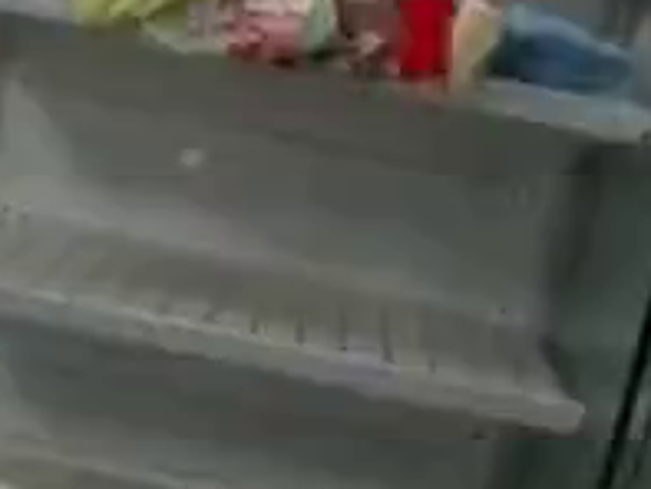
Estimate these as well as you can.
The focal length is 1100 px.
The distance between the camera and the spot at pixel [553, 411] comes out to 135 centimeters.
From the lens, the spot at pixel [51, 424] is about 172 centimeters away.
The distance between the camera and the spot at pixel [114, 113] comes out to 167 centimeters.
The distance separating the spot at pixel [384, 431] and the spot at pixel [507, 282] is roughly 30 centimeters.
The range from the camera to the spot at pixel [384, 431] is 170 centimeters.
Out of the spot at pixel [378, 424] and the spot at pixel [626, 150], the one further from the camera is the spot at pixel [378, 424].
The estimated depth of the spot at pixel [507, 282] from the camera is 168 centimeters.
